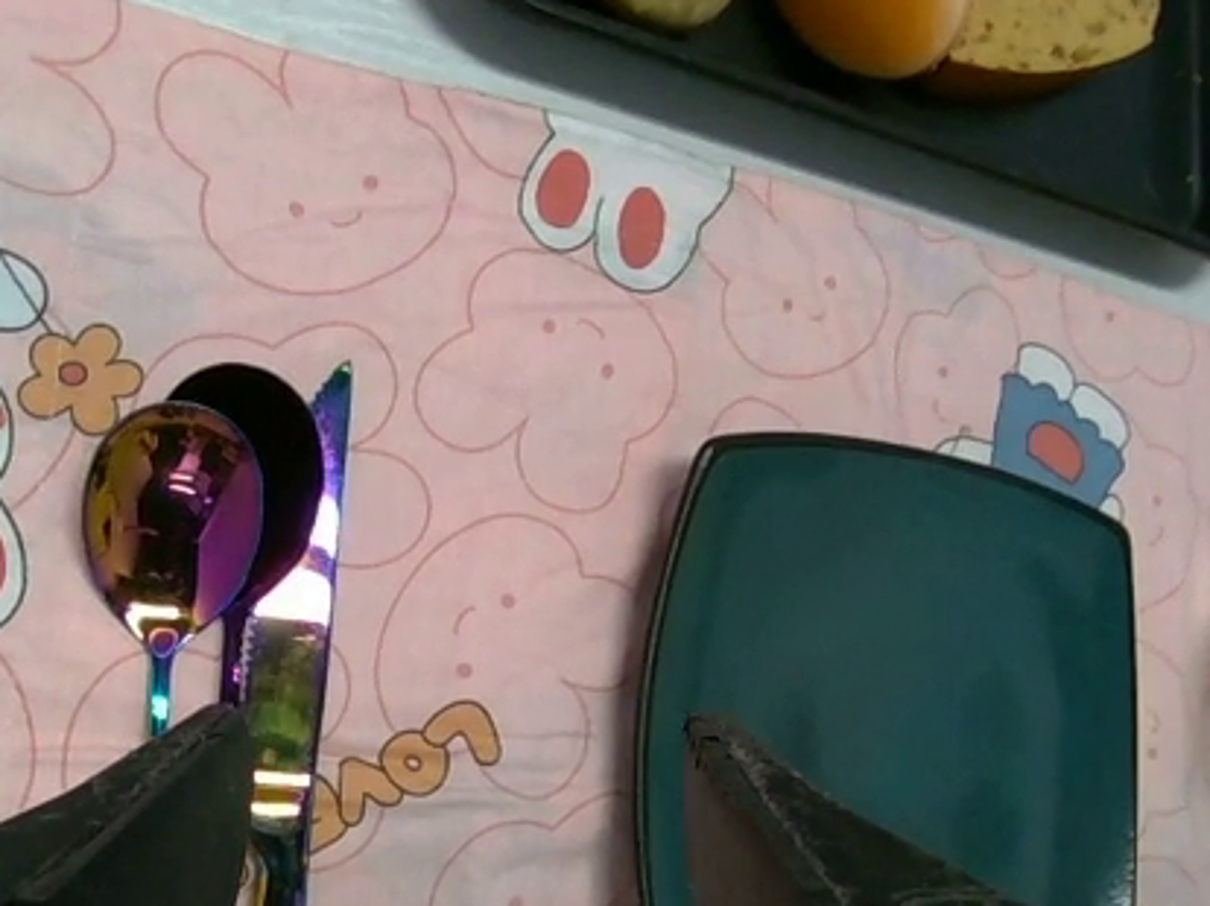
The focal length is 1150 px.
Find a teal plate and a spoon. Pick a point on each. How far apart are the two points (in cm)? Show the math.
Teal plate: at (913, 618), depth ≈ 33.8 cm
Spoon: at (170, 486), depth ≈ 23.8 cm
Offset across the image ≈ 19.2 cm
Depth offset = 33.8 − 23.8 = 10.0 cm
Total distance = √(offset across the image² + depth offset²) = √(19.2² + 10.0²) = 21.6 cm
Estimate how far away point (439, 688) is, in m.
0.291
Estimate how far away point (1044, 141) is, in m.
0.406
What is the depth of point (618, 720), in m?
0.310
